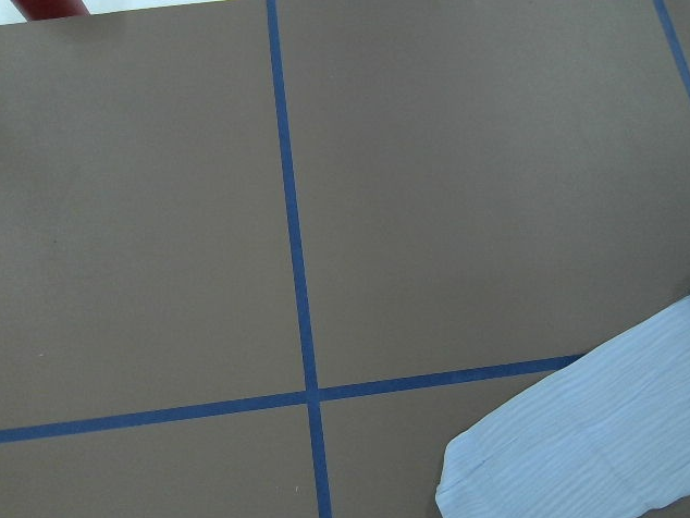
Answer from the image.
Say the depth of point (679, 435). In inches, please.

Looks like 15.8 inches.

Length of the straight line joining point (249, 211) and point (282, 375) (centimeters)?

It's about 14.9 centimeters.

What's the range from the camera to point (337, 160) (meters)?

0.472 meters from the camera.

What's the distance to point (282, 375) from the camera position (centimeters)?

About 41.7 centimeters.

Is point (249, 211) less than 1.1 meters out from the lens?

Yes

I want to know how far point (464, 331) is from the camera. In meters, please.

It's 0.428 meters away.

